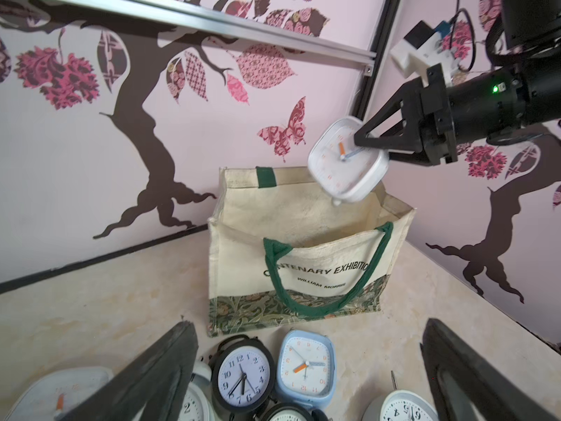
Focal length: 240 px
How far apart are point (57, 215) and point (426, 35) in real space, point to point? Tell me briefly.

Roughly 0.638 m in a straight line.

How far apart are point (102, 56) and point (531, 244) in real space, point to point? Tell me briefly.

Roughly 0.934 m in a straight line.

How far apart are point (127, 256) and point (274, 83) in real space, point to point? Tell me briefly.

Roughly 0.490 m in a straight line.

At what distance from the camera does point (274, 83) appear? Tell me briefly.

0.579 m from the camera.

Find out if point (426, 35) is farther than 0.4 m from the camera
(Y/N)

N

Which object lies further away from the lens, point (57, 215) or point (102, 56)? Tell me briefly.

The farther one is point (57, 215).

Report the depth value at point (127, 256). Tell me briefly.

Point (127, 256) sits about 0.526 m away.

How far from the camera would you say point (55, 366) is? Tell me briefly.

0.366 m, roughly.

